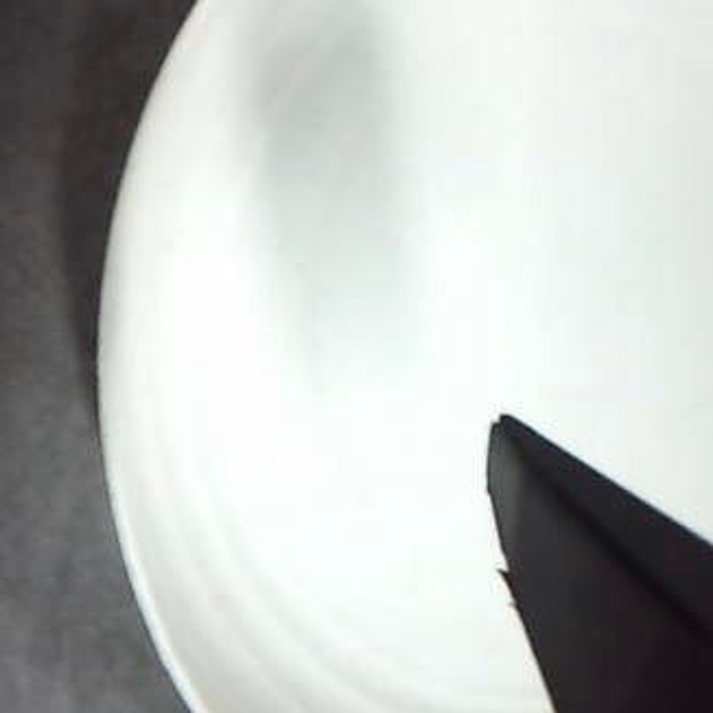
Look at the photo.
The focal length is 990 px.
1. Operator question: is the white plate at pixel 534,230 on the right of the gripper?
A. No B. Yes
B.
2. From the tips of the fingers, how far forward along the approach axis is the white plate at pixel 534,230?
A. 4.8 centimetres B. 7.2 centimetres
B.
